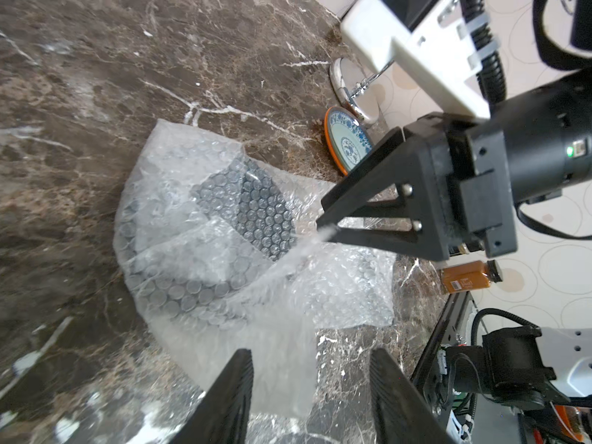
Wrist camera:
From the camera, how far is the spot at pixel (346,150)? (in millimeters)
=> Somewhere near 416 millimeters.
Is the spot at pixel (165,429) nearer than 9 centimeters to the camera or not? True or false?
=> False.
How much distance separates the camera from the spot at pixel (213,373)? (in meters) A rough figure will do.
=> Looks like 0.19 meters.
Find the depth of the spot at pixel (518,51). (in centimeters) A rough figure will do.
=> Depth: 49 centimeters.
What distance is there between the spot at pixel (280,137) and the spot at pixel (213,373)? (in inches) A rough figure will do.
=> About 10 inches apart.
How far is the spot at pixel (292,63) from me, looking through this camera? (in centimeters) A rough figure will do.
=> Depth: 41 centimeters.
